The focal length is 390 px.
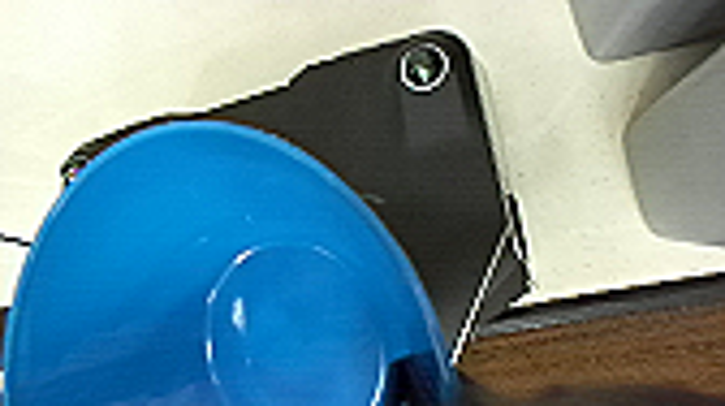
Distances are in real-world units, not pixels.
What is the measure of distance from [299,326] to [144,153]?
0.316 ft

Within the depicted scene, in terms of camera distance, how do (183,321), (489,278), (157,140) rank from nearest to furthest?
(157,140) < (183,321) < (489,278)

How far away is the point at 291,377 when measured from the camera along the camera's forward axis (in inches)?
6.77

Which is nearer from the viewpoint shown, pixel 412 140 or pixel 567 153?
pixel 412 140

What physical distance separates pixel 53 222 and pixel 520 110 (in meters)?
0.67

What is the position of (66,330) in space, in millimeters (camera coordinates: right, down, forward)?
(-125, 54, 165)

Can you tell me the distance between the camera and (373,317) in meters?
0.16

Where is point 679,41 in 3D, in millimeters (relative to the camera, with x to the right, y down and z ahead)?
(485, -247, 592)

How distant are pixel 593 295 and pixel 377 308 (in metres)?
0.61

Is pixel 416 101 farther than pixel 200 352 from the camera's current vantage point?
Yes

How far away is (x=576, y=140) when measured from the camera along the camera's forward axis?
650mm

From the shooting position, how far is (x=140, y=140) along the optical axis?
14.7cm

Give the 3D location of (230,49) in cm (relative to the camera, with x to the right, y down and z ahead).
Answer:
(-28.2, -33.2, 84.2)

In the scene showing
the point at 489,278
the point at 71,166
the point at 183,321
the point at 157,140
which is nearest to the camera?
the point at 157,140

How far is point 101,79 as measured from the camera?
92.5cm

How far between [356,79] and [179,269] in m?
0.34

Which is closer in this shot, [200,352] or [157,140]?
[157,140]

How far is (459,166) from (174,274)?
11.98 inches

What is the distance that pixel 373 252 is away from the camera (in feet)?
0.45

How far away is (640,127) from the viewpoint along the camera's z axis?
0.58 m

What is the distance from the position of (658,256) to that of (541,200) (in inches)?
7.63

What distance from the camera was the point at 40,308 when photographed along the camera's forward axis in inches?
6.26

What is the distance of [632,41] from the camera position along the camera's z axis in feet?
1.92
